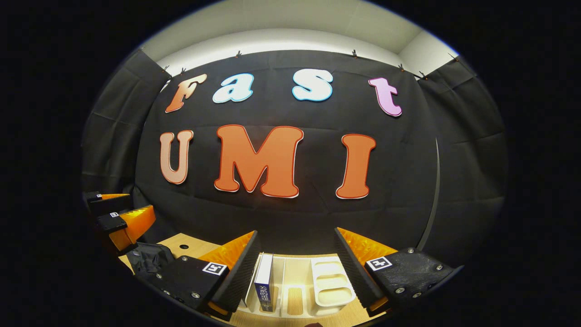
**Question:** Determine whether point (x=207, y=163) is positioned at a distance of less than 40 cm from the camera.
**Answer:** nope

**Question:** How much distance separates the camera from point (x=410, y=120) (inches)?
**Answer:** 21.9 in

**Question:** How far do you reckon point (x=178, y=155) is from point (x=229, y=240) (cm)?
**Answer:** 55.1 cm

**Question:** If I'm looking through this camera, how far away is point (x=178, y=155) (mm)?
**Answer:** 569 mm

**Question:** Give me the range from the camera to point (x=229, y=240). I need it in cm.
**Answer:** 60.8 cm

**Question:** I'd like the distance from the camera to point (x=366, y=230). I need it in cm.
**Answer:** 57.2 cm

